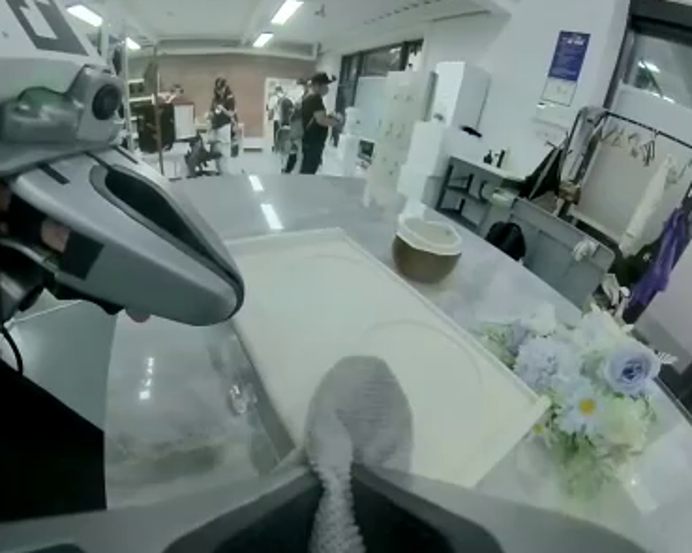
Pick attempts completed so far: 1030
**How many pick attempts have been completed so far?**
1030 pick attempts

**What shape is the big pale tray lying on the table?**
The tray is rectangular.

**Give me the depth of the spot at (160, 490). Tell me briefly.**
Roughly 127 millimetres.

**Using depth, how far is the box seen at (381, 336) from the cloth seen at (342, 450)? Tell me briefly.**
Estimated: 95 millimetres.

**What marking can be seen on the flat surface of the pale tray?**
Faint curved lines

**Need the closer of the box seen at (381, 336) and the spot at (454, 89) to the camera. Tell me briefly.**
The box seen at (381, 336), I think.

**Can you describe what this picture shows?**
A gripper camera looks over a shiny table holding a pale tray, a bowl and a bunch of flowers, with people standing in a bright room behind.

